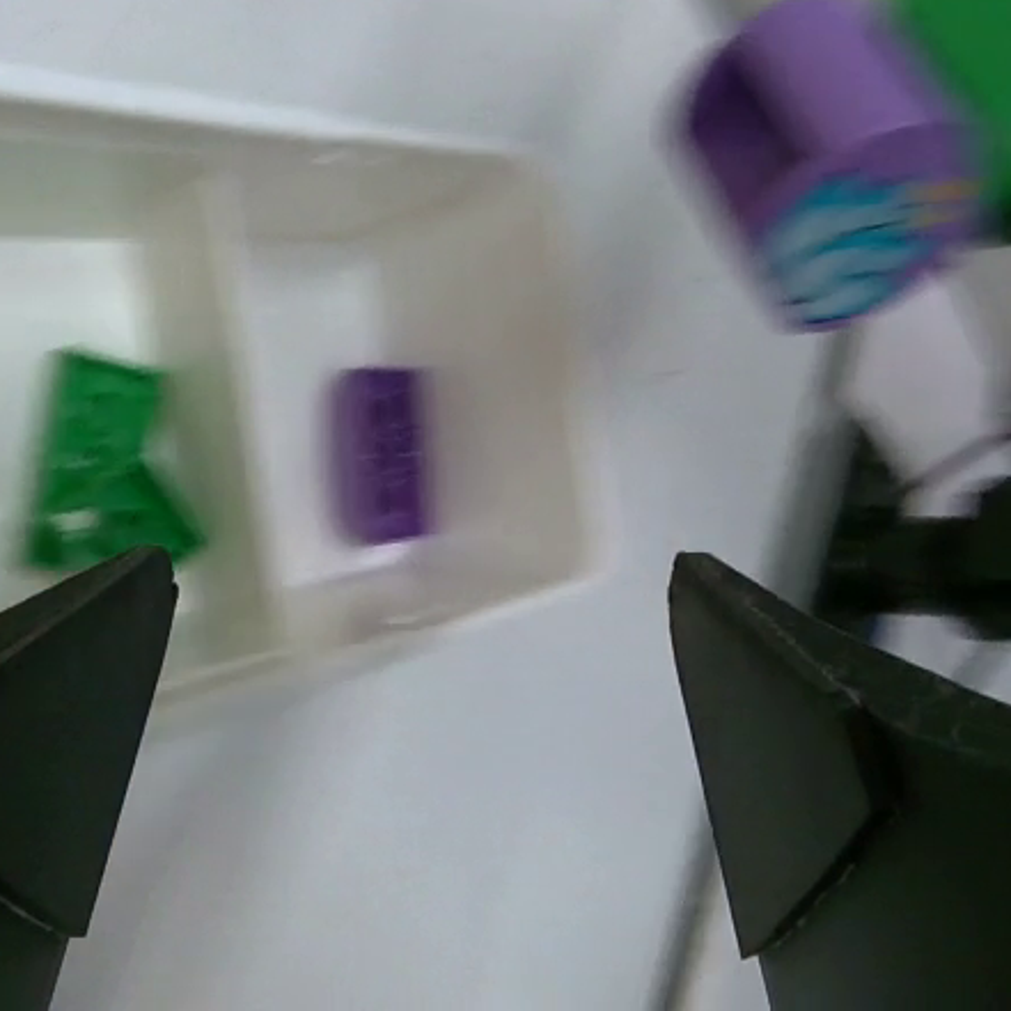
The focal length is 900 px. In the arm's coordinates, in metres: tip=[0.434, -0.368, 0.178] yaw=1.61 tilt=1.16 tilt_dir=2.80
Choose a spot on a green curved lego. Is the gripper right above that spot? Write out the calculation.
Green curved lego: at (998, 14)
Going straight down, the gripper lands at: (89, 578)
Error right in the image ≈ 0.061 m
Error up in the image ≈ 0.089 m
Image right, in the arm's axes = (cos(yaw), sin(yaw)) = (cos(1.61), sin(1.61)) = (-0.039, 0.999)
Image up, in the arm's axes = (-sin(yaw), cos(yaw)) = (-0.999, -0.039)
Move = error right * image right + error up * image up = 0.061 * (-0.039, 0.999) + 0.089 * (-0.999, -0.039) = (-0.091, 0.057) m
Goal = tip + move = (0.434, -0.368) + (-0.091, 0.057) = (0.343, -0.311) m
Distance to move = sqrt((-0.091)^2 + 0.057^2) = 0.107 m
Lined up (within 0.02 m)? 0.107 >= 0.02, so no
